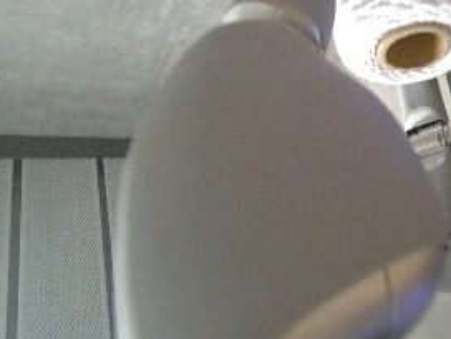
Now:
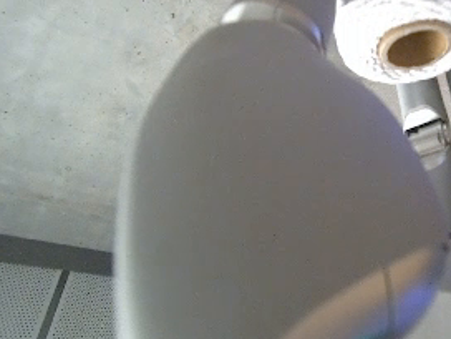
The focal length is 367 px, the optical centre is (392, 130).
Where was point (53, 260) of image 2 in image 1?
out of view
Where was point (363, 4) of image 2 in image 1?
moved
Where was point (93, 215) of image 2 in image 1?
[25, 101]
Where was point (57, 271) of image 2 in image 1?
[7, 161]
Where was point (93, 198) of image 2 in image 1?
[18, 84]
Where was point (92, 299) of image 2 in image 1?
[55, 182]
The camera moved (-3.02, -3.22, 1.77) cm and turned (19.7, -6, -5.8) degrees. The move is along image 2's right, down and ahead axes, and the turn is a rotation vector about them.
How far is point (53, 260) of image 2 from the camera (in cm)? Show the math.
In image 1: out of view, so can't triangulate
Depth ≈ 103.1 cm
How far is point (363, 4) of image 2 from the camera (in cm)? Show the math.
In image 1: it moved, so can't triangulate
Depth ≈ 10.4 cm
